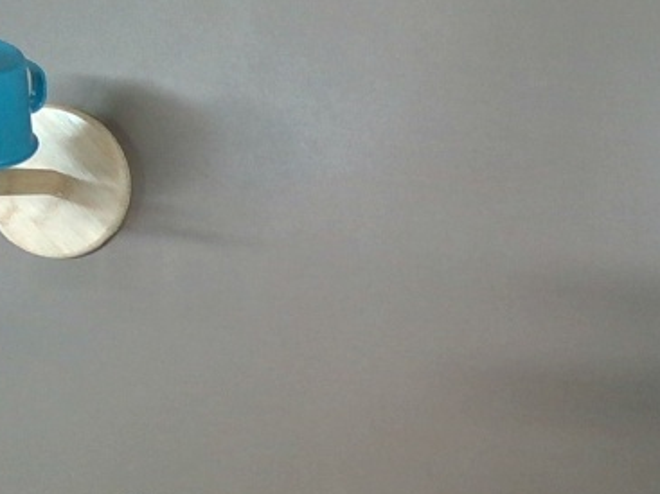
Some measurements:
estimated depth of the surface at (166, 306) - 0.639 m
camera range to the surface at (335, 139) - 0.605 m
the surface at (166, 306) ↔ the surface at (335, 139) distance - 0.212 m
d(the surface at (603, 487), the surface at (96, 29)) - 0.598 m
